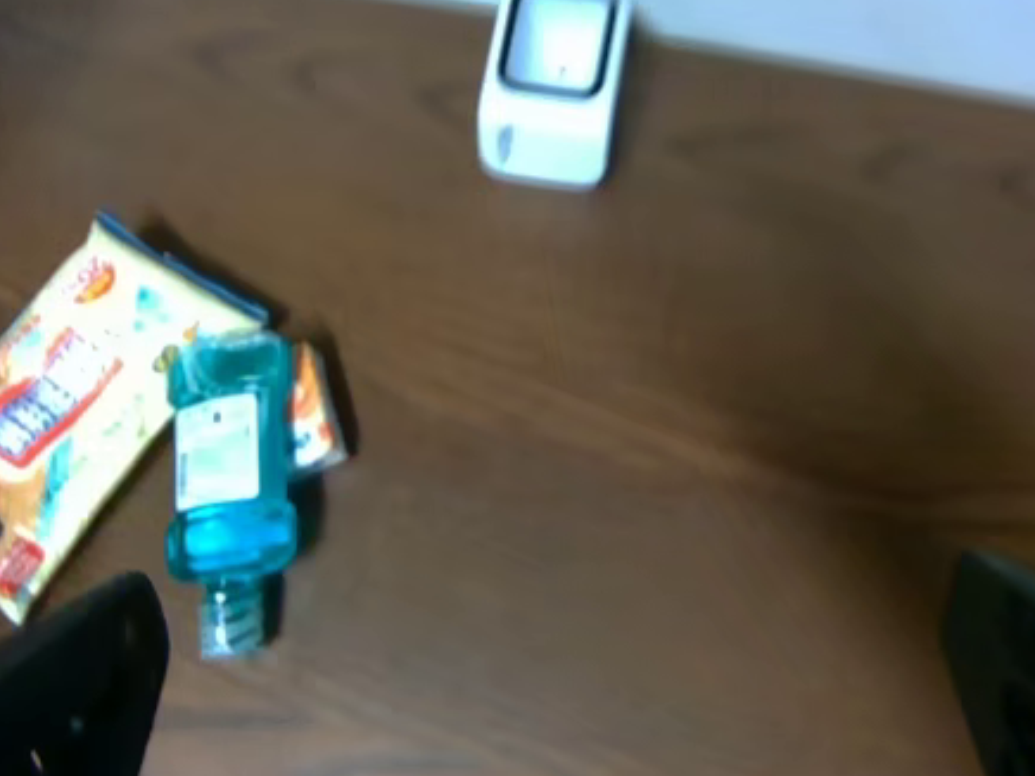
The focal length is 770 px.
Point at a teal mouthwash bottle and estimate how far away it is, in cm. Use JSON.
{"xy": [229, 371], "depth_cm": 43.0}
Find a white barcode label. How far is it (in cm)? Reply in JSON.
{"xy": [214, 425], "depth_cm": 42.0}
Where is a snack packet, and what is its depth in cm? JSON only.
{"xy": [8, 471], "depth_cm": 42.4}
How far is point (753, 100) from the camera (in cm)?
57.7
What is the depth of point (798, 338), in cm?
49.1
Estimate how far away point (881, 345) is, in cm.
48.6
